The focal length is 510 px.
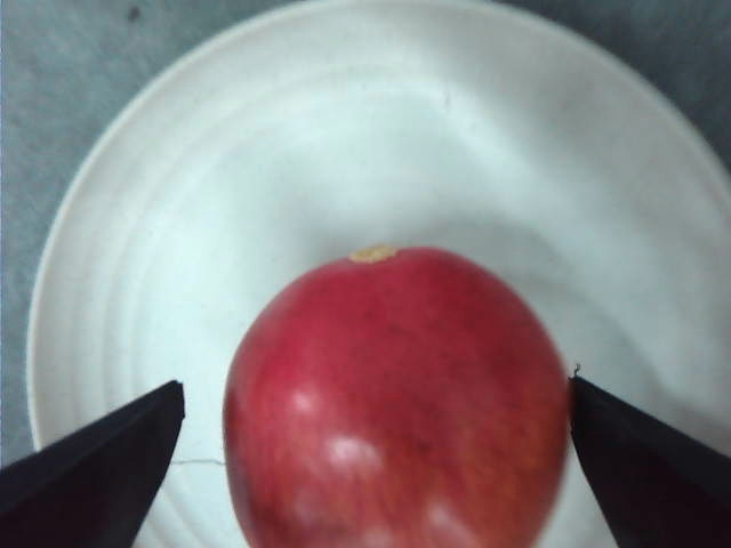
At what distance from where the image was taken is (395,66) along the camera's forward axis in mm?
145

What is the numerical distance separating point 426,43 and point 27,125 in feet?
0.46

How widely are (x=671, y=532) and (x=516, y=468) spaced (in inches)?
0.95

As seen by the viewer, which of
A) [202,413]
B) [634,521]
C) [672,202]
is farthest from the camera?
[672,202]

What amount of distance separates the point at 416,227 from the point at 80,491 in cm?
10.8

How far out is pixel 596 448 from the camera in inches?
3.88

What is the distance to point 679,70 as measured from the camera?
0.14m

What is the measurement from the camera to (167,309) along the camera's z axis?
0.546 ft

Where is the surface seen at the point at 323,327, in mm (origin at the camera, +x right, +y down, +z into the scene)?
(-10, 10, 96)

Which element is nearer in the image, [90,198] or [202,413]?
[202,413]

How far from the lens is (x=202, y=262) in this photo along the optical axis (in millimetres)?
165

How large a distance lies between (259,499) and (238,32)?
0.12m

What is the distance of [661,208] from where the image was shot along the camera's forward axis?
0.465ft

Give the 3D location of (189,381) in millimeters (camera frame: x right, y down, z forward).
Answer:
(-60, 35, 167)

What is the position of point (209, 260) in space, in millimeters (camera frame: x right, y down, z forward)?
(-53, -4, 165)

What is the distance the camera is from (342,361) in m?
0.09

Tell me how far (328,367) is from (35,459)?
0.05 metres

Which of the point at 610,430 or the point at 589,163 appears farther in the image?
the point at 589,163

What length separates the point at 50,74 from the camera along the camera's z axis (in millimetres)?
176

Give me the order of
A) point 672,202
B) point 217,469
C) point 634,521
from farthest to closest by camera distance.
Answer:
point 217,469, point 672,202, point 634,521

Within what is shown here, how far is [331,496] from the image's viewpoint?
8.7 cm

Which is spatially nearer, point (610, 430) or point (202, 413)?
point (610, 430)

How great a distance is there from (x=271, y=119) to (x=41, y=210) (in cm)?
8.8
